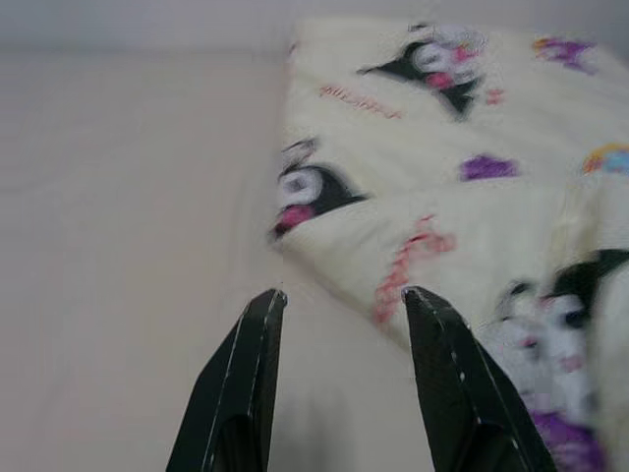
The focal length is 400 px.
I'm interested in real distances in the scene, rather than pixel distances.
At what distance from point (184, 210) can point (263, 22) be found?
1.635 feet

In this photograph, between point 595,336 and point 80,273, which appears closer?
point 595,336

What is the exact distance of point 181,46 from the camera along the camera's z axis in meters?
0.862

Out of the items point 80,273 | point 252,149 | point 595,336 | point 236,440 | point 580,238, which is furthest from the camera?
point 252,149

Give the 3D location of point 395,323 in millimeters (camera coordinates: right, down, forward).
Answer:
(81, 91, 423)

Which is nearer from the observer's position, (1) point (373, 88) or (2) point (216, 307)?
(2) point (216, 307)

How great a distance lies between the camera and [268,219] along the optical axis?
54.5 cm

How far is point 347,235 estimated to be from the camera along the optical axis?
0.444m

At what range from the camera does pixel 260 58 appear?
0.856 metres

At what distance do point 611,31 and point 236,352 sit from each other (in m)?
1.116

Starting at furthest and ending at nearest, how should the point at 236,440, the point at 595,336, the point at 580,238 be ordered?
the point at 580,238 > the point at 595,336 > the point at 236,440

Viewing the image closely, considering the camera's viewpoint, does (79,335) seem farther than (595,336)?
Yes

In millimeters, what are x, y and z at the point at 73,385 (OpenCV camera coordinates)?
(-240, 147, 394)

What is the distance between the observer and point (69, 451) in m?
0.358

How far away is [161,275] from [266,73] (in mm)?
512

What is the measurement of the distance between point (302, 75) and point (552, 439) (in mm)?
650

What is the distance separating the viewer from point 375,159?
22.16 inches

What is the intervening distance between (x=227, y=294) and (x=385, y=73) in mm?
503

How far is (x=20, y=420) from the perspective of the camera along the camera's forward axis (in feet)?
1.223

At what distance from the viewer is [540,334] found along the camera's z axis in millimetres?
357

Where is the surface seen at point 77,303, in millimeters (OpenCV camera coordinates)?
(-271, 76, 453)

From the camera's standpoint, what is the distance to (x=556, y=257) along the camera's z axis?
391 mm

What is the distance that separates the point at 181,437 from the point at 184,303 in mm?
416
